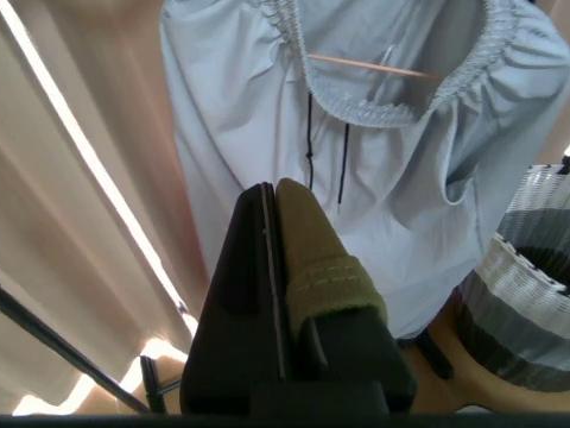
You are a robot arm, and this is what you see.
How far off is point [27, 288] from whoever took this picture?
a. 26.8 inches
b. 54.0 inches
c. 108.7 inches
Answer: a.
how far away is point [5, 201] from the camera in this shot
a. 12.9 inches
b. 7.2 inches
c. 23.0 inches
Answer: c.
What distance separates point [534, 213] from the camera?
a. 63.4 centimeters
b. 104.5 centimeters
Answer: b.
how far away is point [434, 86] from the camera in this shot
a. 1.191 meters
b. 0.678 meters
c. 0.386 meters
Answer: c.
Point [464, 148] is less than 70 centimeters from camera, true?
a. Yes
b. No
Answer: a.
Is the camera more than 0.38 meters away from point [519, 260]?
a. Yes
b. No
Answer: a.
